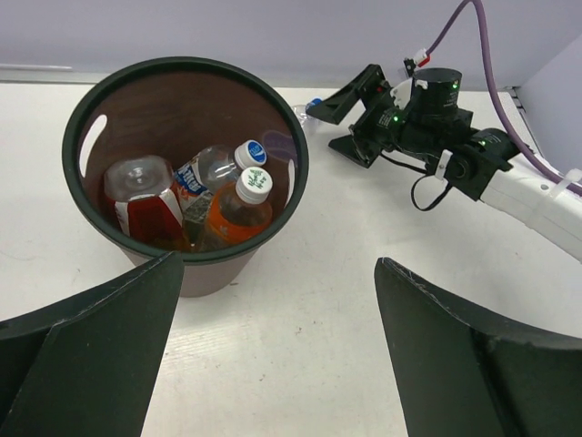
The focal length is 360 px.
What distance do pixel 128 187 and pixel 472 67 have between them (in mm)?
754

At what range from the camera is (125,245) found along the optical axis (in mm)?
252

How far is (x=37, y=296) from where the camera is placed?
441 mm

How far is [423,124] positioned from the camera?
0.450 metres

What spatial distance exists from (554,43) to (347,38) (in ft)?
1.533

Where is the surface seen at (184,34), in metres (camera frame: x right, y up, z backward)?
(-0.166, 0.297, -0.560)

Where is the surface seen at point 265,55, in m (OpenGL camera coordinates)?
(-0.041, 0.295, -0.631)

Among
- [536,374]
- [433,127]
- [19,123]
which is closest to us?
[536,374]

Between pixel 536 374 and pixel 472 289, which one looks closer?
pixel 536 374

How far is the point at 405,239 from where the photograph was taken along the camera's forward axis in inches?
23.88

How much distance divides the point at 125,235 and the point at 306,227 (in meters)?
0.345

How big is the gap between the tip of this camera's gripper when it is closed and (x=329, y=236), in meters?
0.431

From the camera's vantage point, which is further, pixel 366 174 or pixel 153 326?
pixel 366 174

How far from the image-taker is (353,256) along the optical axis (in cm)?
57.1

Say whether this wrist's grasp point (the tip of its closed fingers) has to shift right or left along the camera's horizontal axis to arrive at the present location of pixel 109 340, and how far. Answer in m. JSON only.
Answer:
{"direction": "left", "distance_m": 0.041}

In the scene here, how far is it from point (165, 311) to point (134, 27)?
551mm

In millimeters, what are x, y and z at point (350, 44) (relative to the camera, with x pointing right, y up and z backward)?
(111, 321, -640)

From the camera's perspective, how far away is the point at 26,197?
1.583 ft

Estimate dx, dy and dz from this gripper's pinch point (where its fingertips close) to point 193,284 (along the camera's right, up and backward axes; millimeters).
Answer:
(-97, -49, -232)

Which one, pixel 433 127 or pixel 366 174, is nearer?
pixel 433 127

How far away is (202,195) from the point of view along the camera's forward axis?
0.397 metres

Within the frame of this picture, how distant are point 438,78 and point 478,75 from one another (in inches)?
18.59

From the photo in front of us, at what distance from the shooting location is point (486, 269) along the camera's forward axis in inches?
24.58

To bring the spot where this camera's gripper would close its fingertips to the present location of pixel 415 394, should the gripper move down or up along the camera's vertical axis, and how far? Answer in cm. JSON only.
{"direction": "down", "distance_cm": 3.2}

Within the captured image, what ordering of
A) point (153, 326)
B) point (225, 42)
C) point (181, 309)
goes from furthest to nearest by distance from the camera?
point (225, 42) → point (181, 309) → point (153, 326)

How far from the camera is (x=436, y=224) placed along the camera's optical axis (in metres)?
0.637

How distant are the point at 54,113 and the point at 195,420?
1.595 ft
